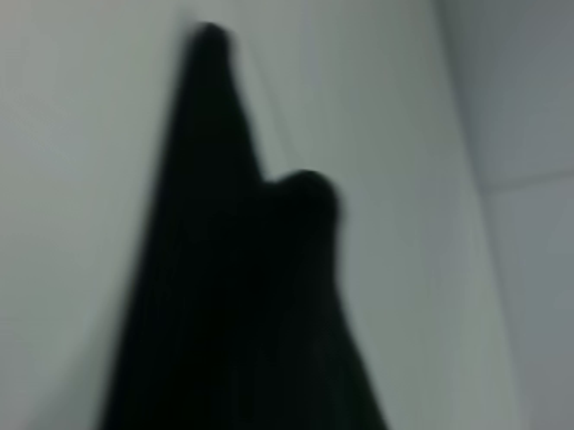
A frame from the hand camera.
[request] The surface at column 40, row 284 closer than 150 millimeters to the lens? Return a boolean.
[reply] False
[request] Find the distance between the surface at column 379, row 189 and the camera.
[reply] 645 millimeters
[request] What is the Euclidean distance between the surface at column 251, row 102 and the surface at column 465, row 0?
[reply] 629 millimeters
